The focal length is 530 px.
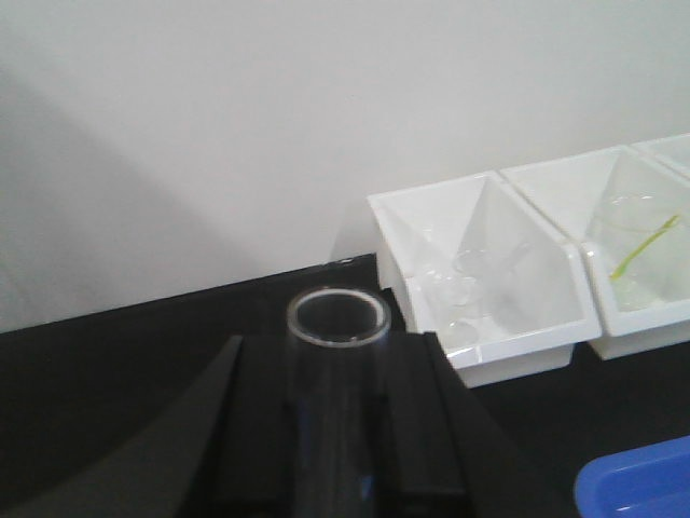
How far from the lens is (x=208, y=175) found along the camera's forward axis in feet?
2.10

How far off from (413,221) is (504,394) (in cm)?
22.6

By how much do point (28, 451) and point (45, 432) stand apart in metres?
0.02

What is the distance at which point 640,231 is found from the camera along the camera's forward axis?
1.681ft

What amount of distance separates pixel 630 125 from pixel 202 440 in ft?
2.46

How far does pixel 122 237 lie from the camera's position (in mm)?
660

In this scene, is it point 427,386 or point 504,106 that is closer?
point 427,386

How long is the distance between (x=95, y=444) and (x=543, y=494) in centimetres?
54.0

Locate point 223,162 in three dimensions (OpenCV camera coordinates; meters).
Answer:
(-0.134, -0.089, 0.634)

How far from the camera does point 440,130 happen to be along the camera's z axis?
25.73 inches

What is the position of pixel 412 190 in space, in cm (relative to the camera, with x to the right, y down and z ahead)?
(8.9, -5.4, 62.1)

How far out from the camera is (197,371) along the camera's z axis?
1.908 ft

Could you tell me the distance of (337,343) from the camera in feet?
0.29

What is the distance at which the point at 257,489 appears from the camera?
0.08 meters

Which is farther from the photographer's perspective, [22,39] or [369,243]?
[369,243]

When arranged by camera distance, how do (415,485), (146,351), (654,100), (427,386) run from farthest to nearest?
1. (654,100)
2. (146,351)
3. (427,386)
4. (415,485)

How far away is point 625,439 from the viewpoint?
1.411ft
